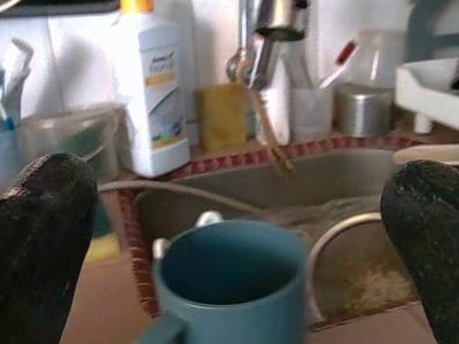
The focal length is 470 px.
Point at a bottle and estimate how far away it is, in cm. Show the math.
Position in the image: (144, 45)
Opposite edges: (116, 86), (178, 80)
Apparent size = √((178 − 116)² + (86 − 80)²) = 62 px
Physical size ≈ 7.5 cm
Depth = focal length × physical size ÷ apparent size = 470 × 7.5 ÷ 62 = 56.9 cm
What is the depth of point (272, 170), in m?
0.633
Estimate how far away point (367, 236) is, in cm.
56.2
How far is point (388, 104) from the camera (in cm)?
66.6
